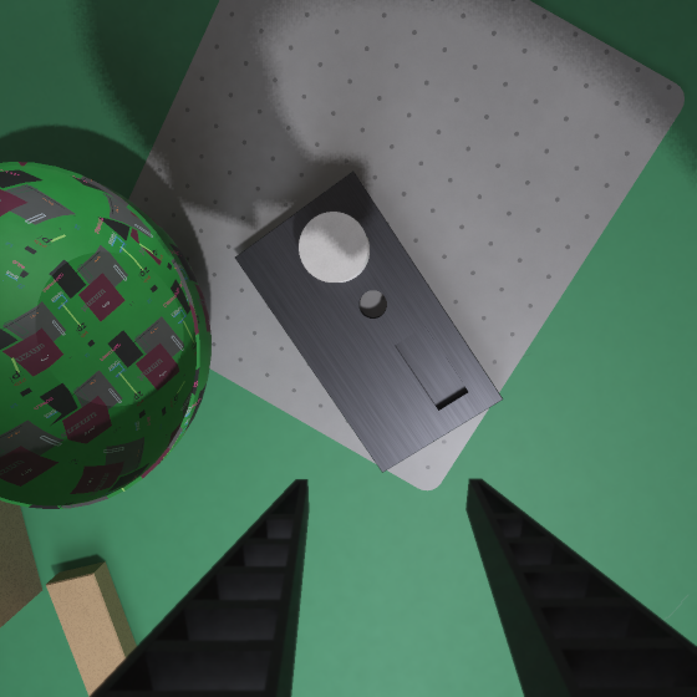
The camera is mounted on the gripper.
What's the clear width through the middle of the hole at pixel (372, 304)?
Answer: ~1.6 centimetres
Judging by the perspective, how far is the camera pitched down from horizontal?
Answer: ~81 deg
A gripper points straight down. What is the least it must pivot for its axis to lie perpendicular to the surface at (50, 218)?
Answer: ~53 deg
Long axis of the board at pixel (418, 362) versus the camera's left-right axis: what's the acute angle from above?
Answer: ~56 deg
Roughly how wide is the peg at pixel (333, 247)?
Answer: ~3.6 centimetres
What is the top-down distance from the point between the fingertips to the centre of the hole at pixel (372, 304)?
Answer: ~4.0 centimetres
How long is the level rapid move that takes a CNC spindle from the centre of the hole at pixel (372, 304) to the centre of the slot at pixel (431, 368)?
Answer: ~5.0 centimetres
